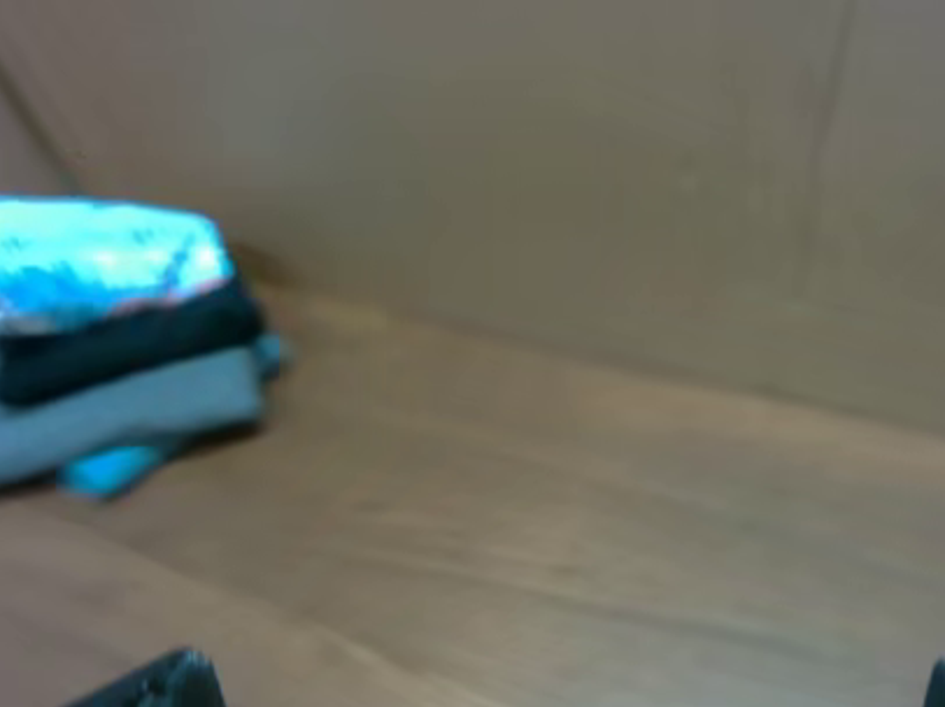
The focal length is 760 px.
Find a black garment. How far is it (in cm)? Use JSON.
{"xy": [52, 363], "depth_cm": 64.3}
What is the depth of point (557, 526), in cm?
61.6
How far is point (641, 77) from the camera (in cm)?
57.8
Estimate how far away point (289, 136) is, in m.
0.755
